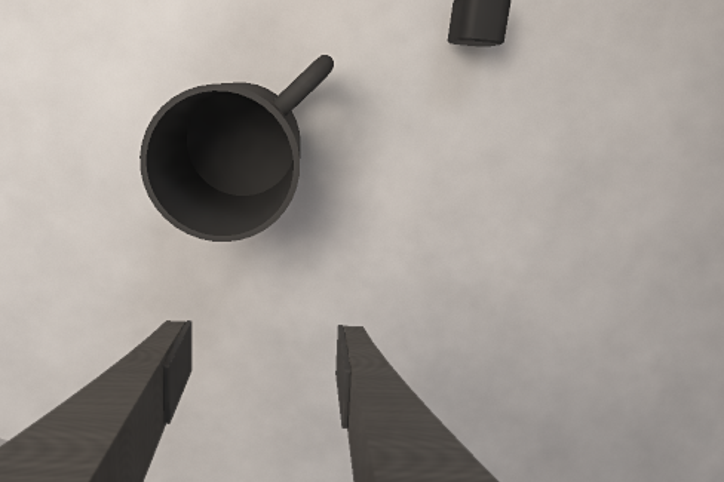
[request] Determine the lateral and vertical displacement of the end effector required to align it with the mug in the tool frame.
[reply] Go 0.036m left and 0.043m up.
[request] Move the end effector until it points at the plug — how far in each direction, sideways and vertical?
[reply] Just 0.110m right and 0.126m up.
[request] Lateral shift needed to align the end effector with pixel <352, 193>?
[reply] From here, 0.045m right.
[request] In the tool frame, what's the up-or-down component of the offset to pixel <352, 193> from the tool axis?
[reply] 0.018m up in the wrist view.
